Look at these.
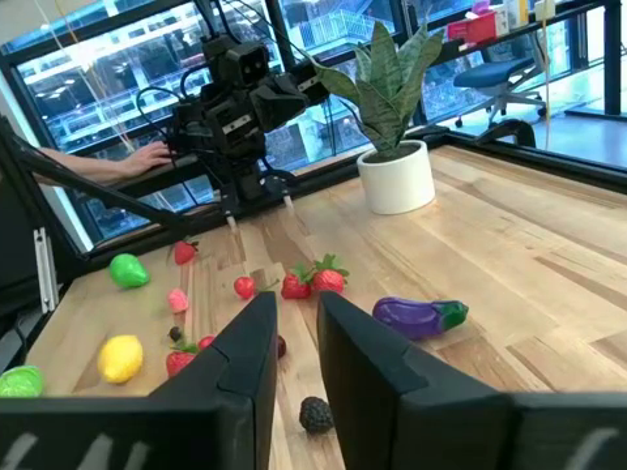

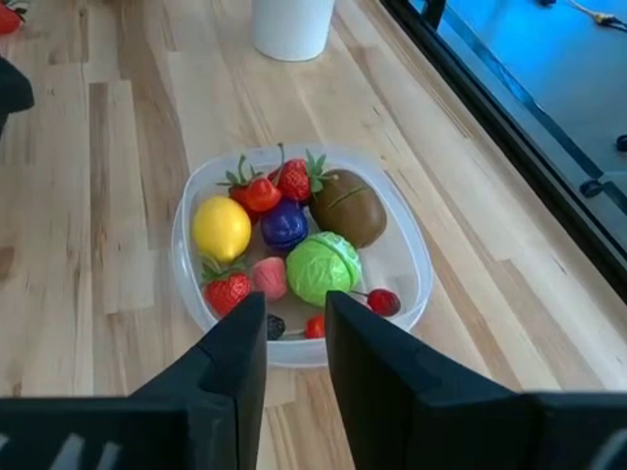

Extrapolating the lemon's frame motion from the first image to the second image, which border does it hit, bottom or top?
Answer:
top
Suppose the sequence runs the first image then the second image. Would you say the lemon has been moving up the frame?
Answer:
yes
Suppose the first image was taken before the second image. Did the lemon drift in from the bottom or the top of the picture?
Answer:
the bottom
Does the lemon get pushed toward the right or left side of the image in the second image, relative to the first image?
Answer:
right
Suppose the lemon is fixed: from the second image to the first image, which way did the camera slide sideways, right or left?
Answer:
right
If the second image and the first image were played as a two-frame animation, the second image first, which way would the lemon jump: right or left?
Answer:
left
